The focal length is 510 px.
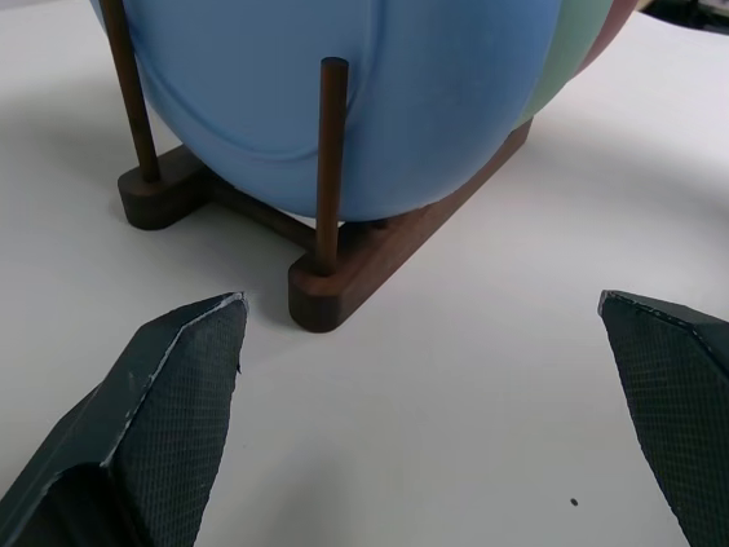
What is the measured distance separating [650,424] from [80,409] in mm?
86

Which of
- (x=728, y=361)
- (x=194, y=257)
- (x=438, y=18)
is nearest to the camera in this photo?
(x=728, y=361)

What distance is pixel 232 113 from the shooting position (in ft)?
0.592

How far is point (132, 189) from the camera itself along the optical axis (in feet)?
0.722

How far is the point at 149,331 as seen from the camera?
7.5 centimetres

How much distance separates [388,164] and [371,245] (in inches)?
1.99

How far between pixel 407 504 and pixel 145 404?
10.5cm

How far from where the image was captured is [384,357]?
0.187m

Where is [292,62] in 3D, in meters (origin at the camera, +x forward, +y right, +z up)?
(0.152, -0.021, 0.063)

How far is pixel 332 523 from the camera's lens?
0.140 meters

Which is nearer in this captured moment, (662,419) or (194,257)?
(662,419)

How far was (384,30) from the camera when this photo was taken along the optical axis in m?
0.129

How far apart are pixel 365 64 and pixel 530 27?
0.146 feet

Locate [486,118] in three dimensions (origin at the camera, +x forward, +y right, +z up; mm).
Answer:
(145, 35, 45)

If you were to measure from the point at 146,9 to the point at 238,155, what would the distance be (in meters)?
0.058

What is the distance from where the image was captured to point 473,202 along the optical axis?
0.266 metres

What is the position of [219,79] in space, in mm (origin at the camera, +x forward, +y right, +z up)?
(175, -50, 67)

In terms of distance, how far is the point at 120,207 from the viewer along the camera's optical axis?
235mm

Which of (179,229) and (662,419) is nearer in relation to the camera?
(662,419)

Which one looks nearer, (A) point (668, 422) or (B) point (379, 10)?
(A) point (668, 422)

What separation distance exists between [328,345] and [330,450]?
4.2 cm

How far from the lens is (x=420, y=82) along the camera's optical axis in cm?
13.5

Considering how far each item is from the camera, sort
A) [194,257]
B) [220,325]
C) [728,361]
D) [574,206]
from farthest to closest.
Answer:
[574,206] → [194,257] → [220,325] → [728,361]
